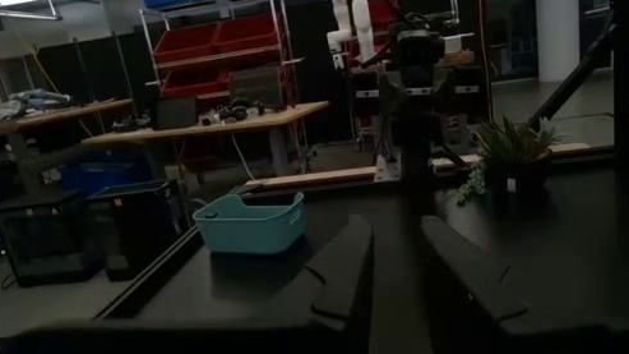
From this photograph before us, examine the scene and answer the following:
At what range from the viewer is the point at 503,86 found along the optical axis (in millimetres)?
4100

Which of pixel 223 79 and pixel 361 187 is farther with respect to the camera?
pixel 223 79

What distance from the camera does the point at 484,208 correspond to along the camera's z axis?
59.3cm

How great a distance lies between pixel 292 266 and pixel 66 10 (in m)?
5.069

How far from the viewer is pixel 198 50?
3520mm

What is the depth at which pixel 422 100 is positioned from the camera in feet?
1.884

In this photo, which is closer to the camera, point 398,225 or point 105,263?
point 398,225

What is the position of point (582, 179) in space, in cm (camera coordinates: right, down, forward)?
(43.1, 0.4, 62.5)

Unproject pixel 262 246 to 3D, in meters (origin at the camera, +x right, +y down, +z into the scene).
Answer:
(-0.070, 0.094, 0.581)

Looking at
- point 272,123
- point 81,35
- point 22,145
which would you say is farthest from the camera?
point 81,35

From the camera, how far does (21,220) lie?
2633 mm

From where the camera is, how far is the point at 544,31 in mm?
3915

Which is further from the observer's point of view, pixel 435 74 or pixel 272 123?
pixel 272 123

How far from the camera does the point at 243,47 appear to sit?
3485 mm

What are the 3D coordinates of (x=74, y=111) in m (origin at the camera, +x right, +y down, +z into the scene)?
(-1.968, -0.542, 3.559)

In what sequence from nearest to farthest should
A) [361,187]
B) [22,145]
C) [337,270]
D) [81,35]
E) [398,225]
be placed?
[337,270], [398,225], [361,187], [22,145], [81,35]

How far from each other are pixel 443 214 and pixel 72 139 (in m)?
3.996

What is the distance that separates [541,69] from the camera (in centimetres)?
399.7

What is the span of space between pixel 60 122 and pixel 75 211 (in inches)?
60.06

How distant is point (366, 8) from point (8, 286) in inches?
111.27

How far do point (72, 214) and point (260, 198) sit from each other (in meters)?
2.251

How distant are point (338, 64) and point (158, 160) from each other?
64.80 inches

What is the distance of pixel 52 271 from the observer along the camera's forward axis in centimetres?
267.8
